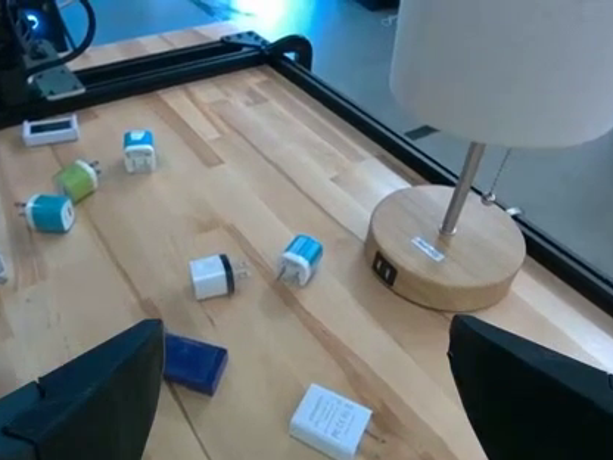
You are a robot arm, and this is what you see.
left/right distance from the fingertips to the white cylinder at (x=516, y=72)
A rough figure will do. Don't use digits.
One hundred twenty-four millimetres to the right
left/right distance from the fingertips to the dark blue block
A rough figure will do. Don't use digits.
Sixty-nine millimetres to the left
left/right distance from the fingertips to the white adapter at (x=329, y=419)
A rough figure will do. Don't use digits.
Twenty-seven millimetres to the right
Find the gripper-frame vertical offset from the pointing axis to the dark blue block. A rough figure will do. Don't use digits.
One hundred thirty-eight millimetres down
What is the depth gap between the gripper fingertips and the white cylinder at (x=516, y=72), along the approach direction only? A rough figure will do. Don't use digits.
One hundred ninety millimetres
